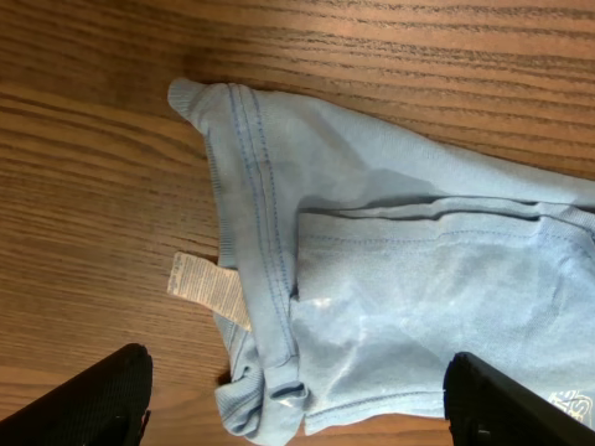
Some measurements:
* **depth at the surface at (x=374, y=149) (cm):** 17.4
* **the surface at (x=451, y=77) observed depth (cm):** 16.5
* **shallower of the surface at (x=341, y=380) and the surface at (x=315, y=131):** surface at (x=315, y=131)
